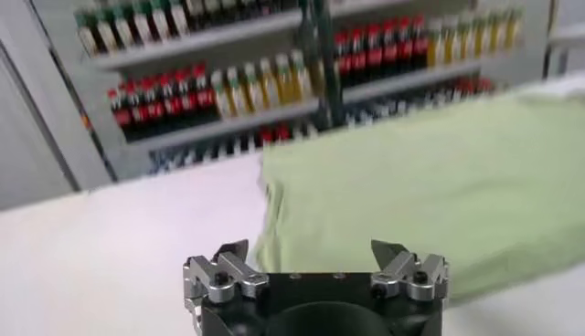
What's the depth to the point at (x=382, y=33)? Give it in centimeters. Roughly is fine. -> Close to 119 cm.
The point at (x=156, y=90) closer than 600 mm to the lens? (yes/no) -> No
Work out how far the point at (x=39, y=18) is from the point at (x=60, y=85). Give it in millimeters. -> That's roughly 775 mm.
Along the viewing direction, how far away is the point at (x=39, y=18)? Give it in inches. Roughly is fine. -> Around 41 in.
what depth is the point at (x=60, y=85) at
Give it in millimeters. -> 1679 mm.
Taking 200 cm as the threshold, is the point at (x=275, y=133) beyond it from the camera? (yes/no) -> No
